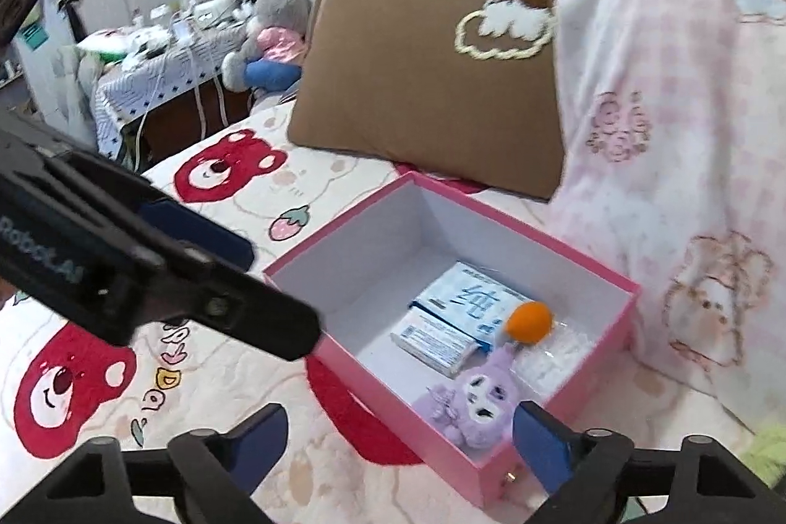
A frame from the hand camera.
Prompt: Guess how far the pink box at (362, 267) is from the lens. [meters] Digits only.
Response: 0.527

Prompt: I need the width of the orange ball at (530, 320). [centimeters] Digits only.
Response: 4.5

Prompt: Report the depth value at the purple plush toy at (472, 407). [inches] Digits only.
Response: 15.0

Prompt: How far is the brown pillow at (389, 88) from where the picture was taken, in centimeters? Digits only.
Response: 64.2

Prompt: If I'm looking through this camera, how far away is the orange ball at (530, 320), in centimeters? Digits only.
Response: 41.8

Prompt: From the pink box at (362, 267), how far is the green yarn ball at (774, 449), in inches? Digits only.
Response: 18.0

